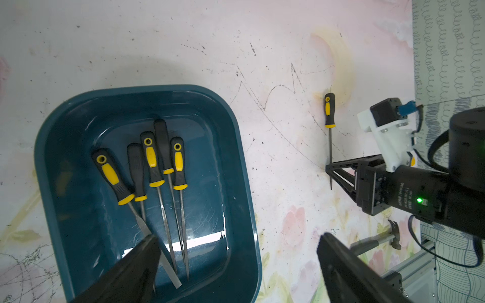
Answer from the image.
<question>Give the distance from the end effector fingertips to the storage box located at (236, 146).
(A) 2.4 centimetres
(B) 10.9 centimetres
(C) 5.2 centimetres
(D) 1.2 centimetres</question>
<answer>B</answer>
